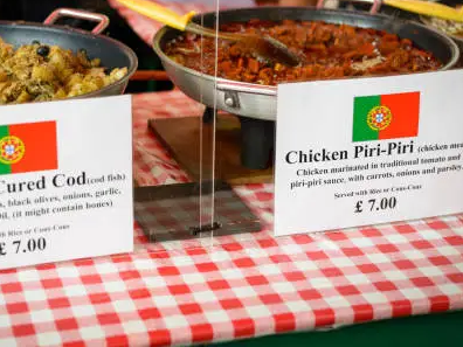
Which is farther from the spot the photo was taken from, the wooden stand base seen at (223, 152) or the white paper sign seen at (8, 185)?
wooden stand base

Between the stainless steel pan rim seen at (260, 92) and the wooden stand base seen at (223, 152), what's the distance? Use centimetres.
21.7

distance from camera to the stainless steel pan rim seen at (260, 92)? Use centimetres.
193.9

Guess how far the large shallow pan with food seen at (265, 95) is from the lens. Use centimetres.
193.7

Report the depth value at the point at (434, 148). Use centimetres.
199.4

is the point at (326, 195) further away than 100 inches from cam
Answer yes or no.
no

